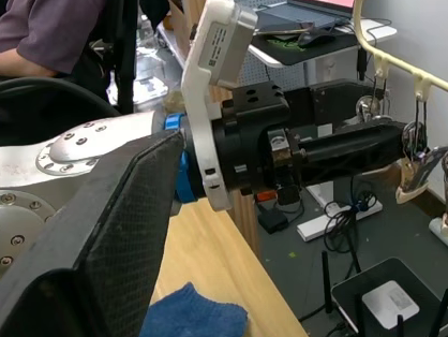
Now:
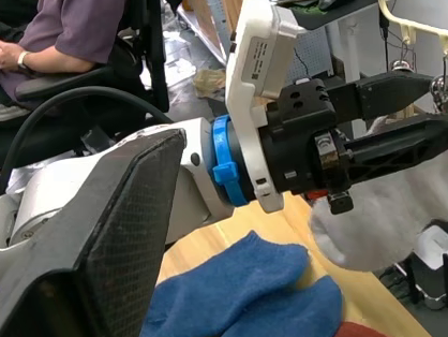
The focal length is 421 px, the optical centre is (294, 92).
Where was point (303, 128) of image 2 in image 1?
moved
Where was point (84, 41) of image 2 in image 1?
[48, 48]
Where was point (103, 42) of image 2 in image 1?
[69, 51]
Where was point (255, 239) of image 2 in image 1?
[191, 294]
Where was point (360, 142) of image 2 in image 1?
moved
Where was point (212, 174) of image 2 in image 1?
hidden
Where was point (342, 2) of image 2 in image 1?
[322, 41]
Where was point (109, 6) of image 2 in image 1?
[81, 16]
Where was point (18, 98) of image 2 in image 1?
out of view
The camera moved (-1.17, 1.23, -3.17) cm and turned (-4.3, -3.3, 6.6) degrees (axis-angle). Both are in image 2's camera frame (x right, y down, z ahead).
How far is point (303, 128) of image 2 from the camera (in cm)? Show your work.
Match in image 1: it moved, so can't triangulate
Depth by eye ≈ 21.3 cm
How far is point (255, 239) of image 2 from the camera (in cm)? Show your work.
Match in image 1: (191, 294)
Lens distortion: small
Without the rotation = (191, 294) rotated by (4.3, 3.3, -6.6) degrees = (240, 263)
Parallax in y = 263 - 239 = 24 px
Pixels from centre = 263 - 92 = 171 px
Depth = (focal length * move down - pixels from centre * move ahead) / parallax = (421 * 1.23 - 171 * (-3.17)) / 24 = (517.83 - (-542.07)) / 24 = 1059.9 / 24 = 44.2 cm
